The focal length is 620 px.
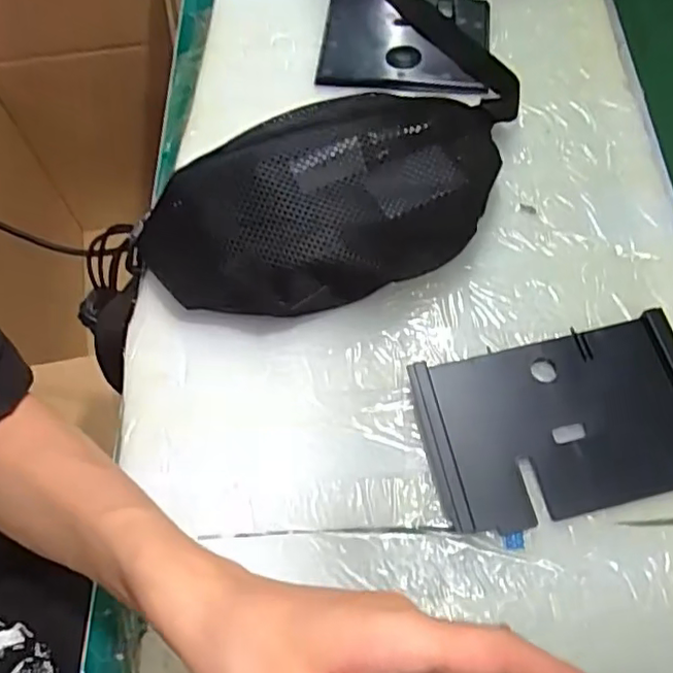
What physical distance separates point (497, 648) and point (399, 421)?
0.221 meters

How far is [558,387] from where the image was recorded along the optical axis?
411 mm

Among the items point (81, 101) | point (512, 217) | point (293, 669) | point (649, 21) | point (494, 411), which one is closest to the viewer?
point (293, 669)

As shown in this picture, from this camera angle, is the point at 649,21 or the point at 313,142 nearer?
the point at 313,142

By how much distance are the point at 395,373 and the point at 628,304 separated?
181 millimetres

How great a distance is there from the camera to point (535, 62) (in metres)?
0.582

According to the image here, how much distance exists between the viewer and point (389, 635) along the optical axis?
208 millimetres

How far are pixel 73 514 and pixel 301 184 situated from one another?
25.3 centimetres

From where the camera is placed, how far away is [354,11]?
627 millimetres

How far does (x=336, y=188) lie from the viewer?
43.4 cm

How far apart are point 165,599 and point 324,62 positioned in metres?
0.502

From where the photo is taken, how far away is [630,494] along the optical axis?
14.78 inches

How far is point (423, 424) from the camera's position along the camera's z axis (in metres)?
0.416

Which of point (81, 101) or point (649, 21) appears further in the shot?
point (81, 101)

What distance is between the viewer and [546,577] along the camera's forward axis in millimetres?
356

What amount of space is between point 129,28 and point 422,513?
1.066 m

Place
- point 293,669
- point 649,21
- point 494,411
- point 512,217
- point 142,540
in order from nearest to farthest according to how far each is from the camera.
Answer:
1. point 293,669
2. point 142,540
3. point 494,411
4. point 512,217
5. point 649,21

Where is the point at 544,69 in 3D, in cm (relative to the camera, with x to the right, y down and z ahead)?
(19.2, -24.5, 56.9)

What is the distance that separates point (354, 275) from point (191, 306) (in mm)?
126

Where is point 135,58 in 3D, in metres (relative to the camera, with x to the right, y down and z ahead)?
(-0.353, -0.493, 1.189)

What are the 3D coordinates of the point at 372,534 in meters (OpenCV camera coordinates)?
(0.023, 0.126, 0.384)

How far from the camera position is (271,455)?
1.365 feet

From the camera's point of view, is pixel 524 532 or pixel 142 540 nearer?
pixel 142 540
